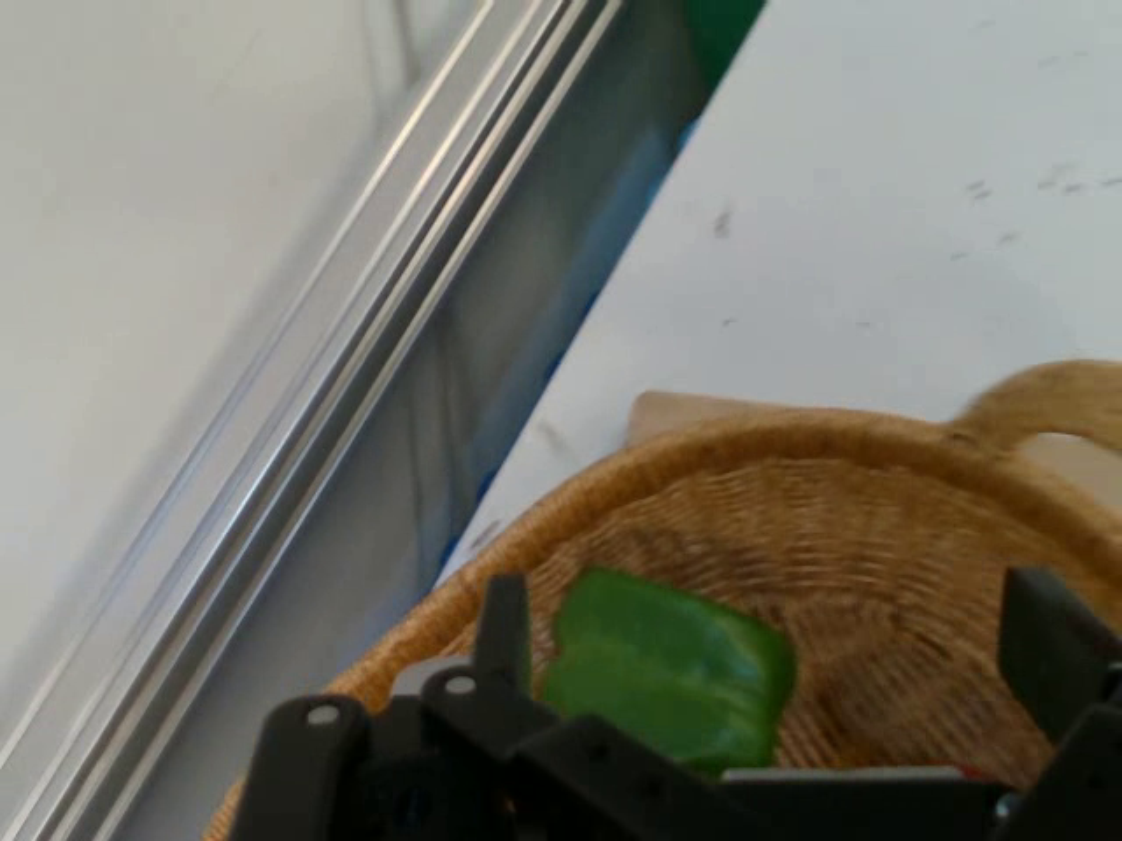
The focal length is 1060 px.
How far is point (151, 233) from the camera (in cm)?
53.8
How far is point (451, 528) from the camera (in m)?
0.852
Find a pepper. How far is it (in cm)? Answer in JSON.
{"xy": [691, 675], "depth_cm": 33.8}
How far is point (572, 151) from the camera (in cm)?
77.3
